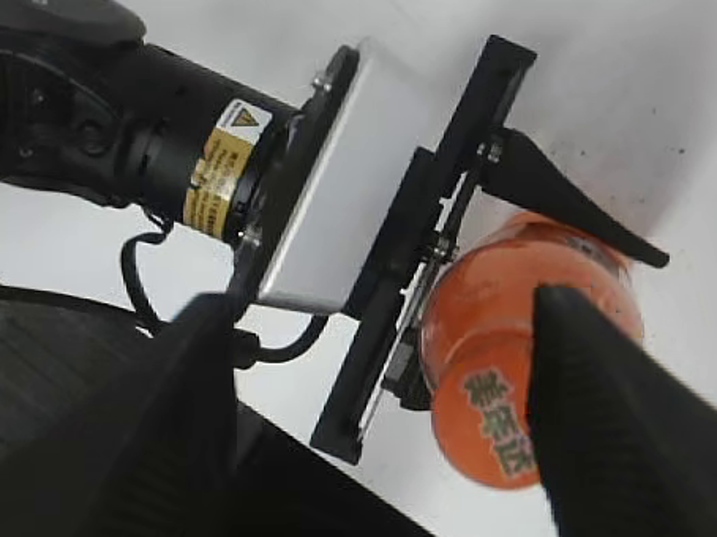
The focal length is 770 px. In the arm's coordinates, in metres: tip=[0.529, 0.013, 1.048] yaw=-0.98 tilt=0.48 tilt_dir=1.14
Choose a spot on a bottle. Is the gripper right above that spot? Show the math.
Bottle: pixel (477, 318)
Spot straight below the gripper: (462, 273)
Gap right in the image ≈ 0.007 m
Gap up in the image ≈ -0.008 m
Image right, in the arm's axes = (cos(yaw), sin(yaw)) = (cos(-0.98), sin(-0.98)) = (0.557, -0.830)
Image up, in the arm's axes = (-sin(yaw), cos(yaw)) = (0.830, 0.557)
Move = gap right · image right + gap up · image up = 0.007 · (0.557, -0.830) + (-0.008) · (0.830, 0.557) = (-0.003, -0.010) m
Goal = tip + move = (0.529, 0.013) + (-0.003, -0.010) = (0.526, 0.003) m
Distance to move = √((-0.003)² + (-0.010)²) = 0.010 m
Lined up (within 0.02 m)? 0.010 < 0.02, so yes
